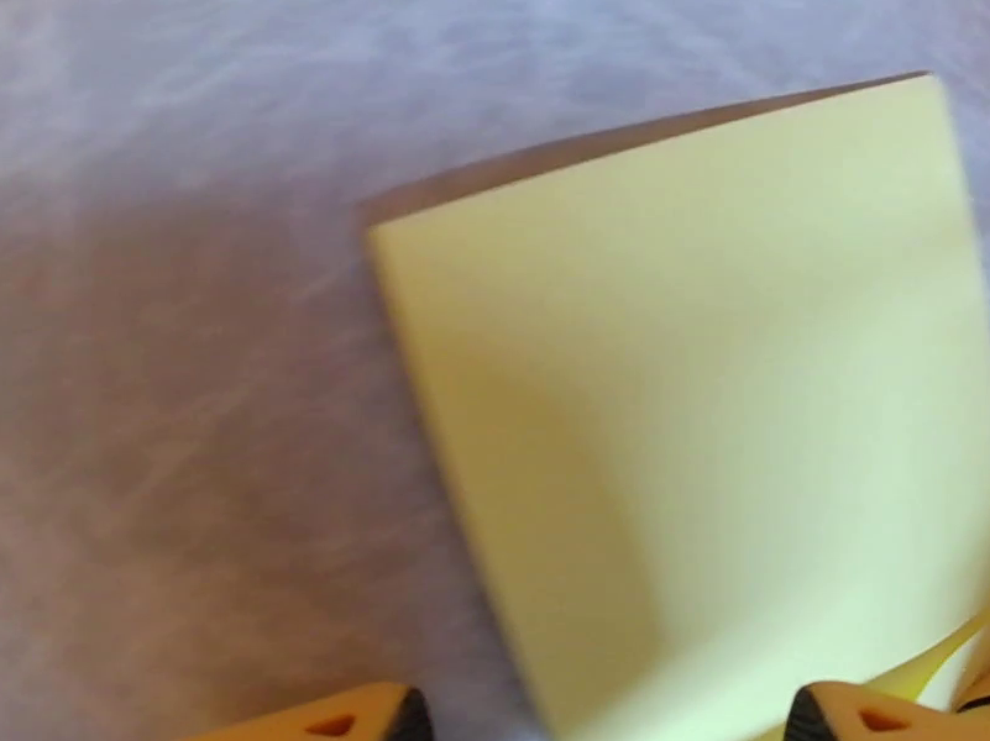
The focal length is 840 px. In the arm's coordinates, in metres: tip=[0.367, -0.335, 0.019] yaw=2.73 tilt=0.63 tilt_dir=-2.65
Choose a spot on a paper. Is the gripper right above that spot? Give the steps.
Paper: pixel (710, 374)
Spot straight below the gripper: (513, 658)
Offset right in the image ~ 0.028 m
Offset up in the image ~ 0.035 m
Image right, in the arm's axes = (cos(yaw), sin(yaw)) = (cos(2.73), sin(2.73)) = (-0.916, 0.400)
Image up, in the arm's axes = (-sin(yaw), cos(yaw)) = (-0.400, -0.916)
Move = offset right * image right + offset up * image up = 0.028 * (-0.916, 0.400) + 0.035 * (-0.400, -0.916) = (-0.040, -0.021) m
New position = tip + move = (0.367, -0.335) + (-0.040, -0.021) = (0.327, -0.356) m
Length of the move = sqrt((-0.040)**2 + (-0.021)**2) = 0.045 m
Lined up (within 0.02 m)? 0.045 >= 0.02, so no
